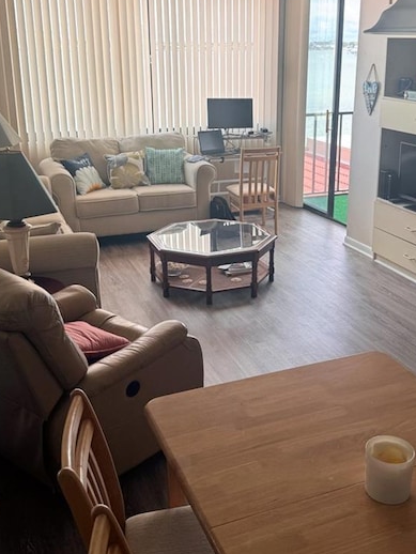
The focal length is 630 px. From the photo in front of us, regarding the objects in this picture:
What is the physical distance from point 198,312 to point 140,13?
3.62 meters

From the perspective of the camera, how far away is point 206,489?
155 cm

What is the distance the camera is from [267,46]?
22.7 ft

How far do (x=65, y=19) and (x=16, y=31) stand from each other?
0.49 metres

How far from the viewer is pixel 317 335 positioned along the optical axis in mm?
4071

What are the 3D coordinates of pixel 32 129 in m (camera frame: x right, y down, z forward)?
(-1.77, -1.49, 6.37)

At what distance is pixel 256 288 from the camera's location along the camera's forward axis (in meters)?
4.72

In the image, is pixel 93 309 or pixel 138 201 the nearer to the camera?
pixel 93 309

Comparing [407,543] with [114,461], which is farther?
[114,461]

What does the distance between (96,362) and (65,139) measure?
4.11m

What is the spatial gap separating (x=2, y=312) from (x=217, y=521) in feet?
3.54

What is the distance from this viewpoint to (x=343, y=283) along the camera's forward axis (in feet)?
16.2

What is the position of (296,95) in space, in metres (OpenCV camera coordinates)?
(0.98, -2.00, 6.81)

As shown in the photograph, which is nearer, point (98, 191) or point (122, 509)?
point (122, 509)

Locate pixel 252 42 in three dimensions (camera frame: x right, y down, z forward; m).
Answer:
(0.51, -2.65, 6.94)

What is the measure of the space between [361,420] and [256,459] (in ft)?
1.17

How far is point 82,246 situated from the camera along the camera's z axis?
12.3 ft

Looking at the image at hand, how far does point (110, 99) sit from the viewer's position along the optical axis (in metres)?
6.56

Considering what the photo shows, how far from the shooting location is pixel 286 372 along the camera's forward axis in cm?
206

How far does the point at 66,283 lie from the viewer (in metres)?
3.78

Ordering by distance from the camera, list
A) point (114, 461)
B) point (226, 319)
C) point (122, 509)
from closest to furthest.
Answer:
point (122, 509) → point (114, 461) → point (226, 319)

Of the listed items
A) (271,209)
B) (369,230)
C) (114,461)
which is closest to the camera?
(114,461)

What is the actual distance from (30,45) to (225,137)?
2205mm
